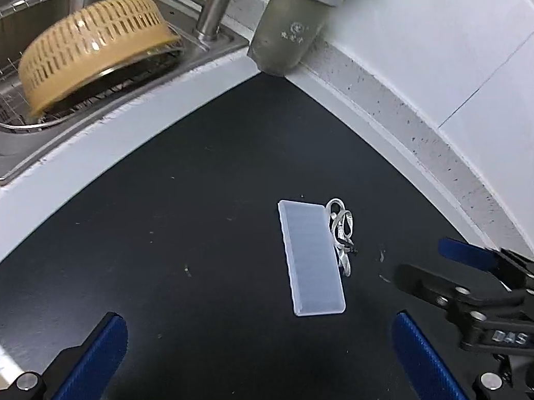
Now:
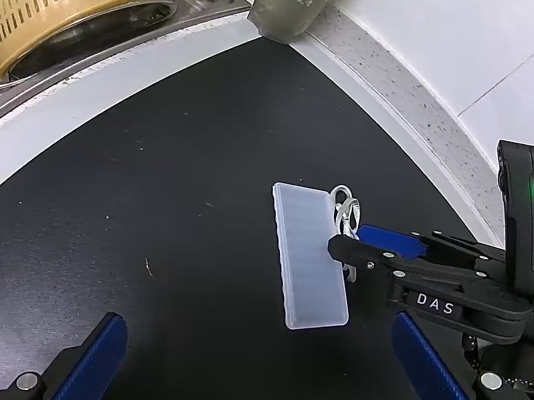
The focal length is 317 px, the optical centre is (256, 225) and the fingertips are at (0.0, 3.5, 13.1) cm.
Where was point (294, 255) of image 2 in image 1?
[298, 257]
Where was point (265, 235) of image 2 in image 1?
[273, 242]
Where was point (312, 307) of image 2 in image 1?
[315, 298]
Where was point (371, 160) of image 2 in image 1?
[362, 175]
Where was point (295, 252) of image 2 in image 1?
[298, 254]
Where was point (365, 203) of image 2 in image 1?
[357, 213]
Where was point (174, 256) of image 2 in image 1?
[203, 262]
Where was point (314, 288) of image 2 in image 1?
[316, 282]
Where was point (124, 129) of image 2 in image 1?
[156, 162]
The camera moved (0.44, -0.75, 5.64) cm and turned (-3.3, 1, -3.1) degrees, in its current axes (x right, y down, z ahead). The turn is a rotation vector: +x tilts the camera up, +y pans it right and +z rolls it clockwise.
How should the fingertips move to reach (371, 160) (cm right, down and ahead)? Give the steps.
In image 1: (362, 175)
Lens distortion: too large to triangulate
Estimated depth ≈ 31.7 cm
Right of the camera ≈ 12.3 cm
Down from the camera ≈ -6.9 cm
Offset = (right, down, depth) - fingertips = (12.3, -6.9, 31.7) - (0.0, 3.5, 13.1) = (12.3, -10.4, 18.6) cm
Would closing now pinch that exact spot? no
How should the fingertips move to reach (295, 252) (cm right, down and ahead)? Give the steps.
In image 1: (298, 254)
Lens distortion: small
Corrected for the turn = (298, 254) rotated by (3.3, -1, 3.1) degrees = (291, 238)
Parallax in y = 238 - 252 = -14 px
Pixels from centre = 238 - 225 = 13 px
Depth = (focal length · move down - pixels from centre · move ahead) / parallax = (317 · (-0.75) - 13 · 5.64) / (-14) = (-237.75 - 73.32) / (-14) = -311.07 / (-14) = 22.2 cm
Right of the camera = (x - centre x) · depth / focal length = (295 - 256) · 22.2 / 317 = 2.7 cm
Down from the camera = (y - centre y) · depth / focal length = (252 - 225) · 22.2 / 317 = 1.9 cm
Offset = (right, down, depth) - fingertips = (2.7, 1.9, 22.2) - (0.0, 3.5, 13.1) = (2.7, -1.6, 9.1) cm
Would closing now pinch that exact spot? no
